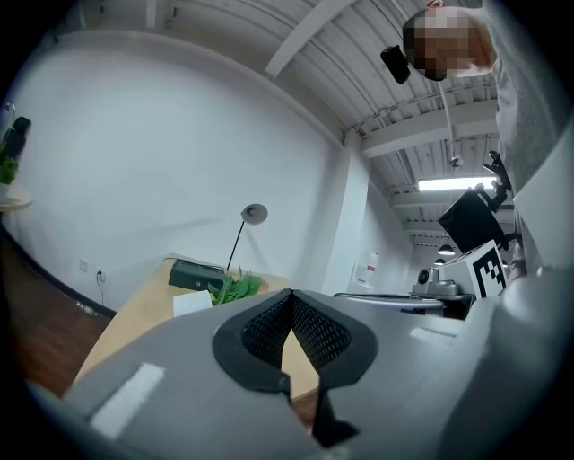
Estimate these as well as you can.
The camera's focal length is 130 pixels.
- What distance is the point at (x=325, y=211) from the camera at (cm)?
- 153 centimeters from the camera.
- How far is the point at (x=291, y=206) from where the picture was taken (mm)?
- Roughly 1301 millimeters from the viewpoint.
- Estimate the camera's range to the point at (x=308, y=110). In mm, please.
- It's 1248 millimeters away.
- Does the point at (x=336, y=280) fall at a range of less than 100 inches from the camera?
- yes
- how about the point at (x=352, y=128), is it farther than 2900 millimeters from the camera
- no
